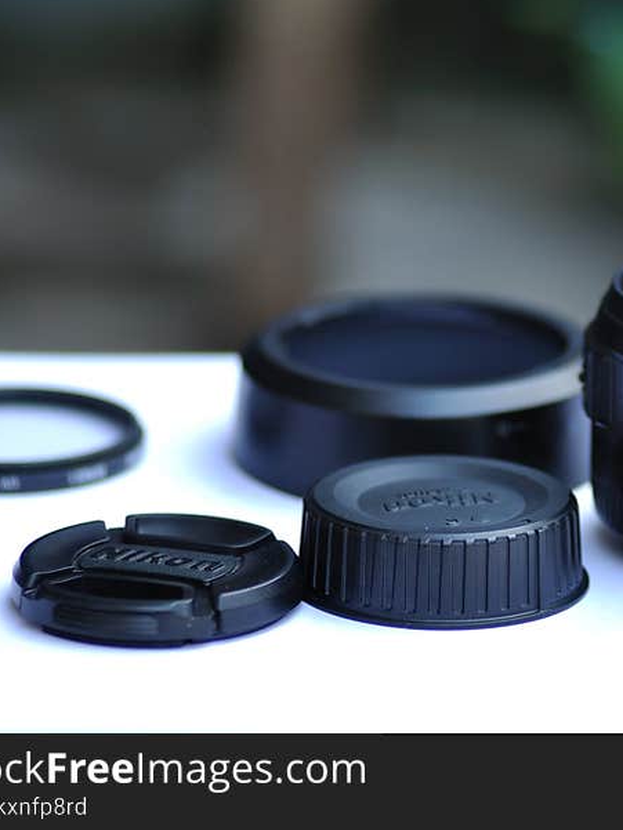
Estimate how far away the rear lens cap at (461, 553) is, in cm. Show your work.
Opposite edges: (300, 542), (582, 542)
Actual size ~ 5.0 cm
Size in the image = 582 - 300 = 282 px
Focal length ~ 3520 px
Depth = focal length * actual size / size in the image = 3520 * 5.0 / 282 = 62.4 cm
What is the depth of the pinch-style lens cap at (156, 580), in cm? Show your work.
Opposite edges: (13, 579), (302, 579)
Actual size ~ 5.0 cm
Size in the image = 302 - 13 = 289 px
Depth = focal length * actual size / size in the image = 3520 * 5.0 / 289 = 60.9 cm
